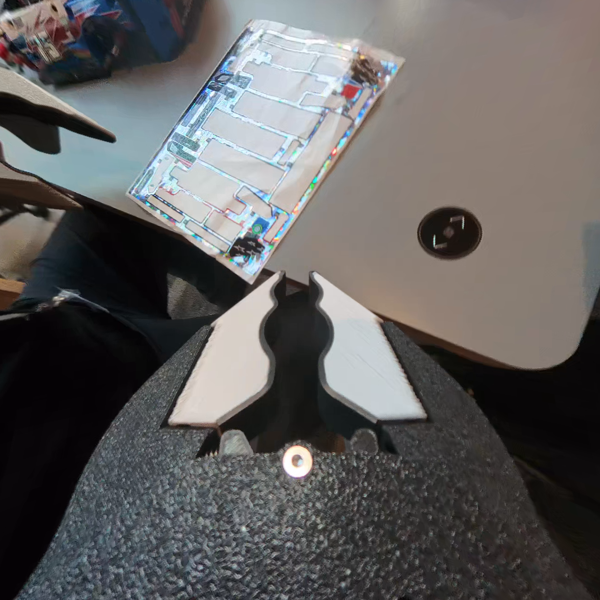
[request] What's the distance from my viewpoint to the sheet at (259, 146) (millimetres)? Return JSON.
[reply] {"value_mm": 204}
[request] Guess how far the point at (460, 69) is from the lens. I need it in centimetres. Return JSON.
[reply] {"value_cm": 17.3}
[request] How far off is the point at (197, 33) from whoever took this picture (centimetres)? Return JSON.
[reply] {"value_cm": 25.1}
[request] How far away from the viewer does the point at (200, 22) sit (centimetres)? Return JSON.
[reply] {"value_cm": 25.3}
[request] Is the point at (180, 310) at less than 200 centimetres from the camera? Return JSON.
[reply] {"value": true}
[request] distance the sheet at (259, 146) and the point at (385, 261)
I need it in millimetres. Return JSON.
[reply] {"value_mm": 140}
